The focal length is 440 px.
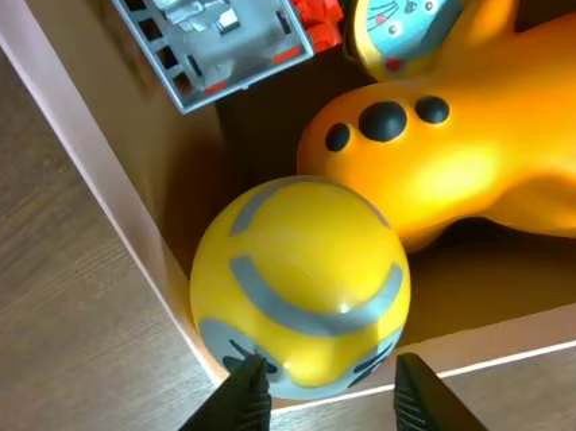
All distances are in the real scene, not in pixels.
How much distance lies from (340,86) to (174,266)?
0.105 m

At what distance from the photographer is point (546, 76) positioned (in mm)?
118

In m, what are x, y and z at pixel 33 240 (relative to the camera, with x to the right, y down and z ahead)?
(-0.134, 0.013, 0.247)

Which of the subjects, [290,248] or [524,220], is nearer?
[290,248]

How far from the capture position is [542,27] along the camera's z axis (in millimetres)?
129

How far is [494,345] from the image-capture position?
0.108 metres

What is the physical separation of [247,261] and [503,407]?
0.724 ft

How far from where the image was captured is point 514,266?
130 mm

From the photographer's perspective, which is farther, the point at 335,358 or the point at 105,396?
the point at 105,396

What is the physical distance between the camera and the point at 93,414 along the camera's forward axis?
0.298m

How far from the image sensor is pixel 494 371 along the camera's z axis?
23.3 cm

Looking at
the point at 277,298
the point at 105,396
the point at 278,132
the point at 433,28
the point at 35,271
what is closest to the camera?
the point at 277,298

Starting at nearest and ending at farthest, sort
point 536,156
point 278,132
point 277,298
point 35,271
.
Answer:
1. point 277,298
2. point 536,156
3. point 278,132
4. point 35,271

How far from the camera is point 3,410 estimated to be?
1.014 feet

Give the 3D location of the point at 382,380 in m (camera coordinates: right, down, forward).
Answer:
(0.026, 0.045, 0.115)

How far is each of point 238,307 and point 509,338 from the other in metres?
0.070

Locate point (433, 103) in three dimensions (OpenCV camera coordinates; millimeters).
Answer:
(42, -33, 124)

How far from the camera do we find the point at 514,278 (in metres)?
0.126

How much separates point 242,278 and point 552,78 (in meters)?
0.102

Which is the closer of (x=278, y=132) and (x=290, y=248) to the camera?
(x=290, y=248)

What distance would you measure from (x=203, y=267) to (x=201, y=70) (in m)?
0.053

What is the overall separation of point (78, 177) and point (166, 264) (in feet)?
0.438

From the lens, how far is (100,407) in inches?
11.56
